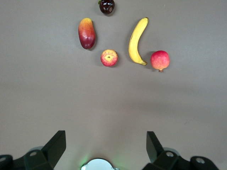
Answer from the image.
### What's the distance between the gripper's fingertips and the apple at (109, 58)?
16.6 in

